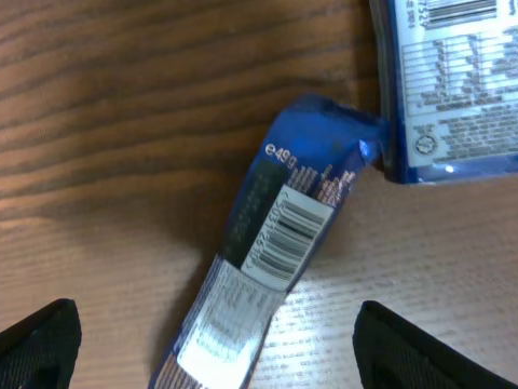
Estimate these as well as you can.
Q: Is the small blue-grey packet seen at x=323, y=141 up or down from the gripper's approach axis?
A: up
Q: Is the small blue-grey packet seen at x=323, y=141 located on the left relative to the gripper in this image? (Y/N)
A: N
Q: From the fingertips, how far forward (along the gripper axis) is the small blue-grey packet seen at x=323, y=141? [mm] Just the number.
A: 32
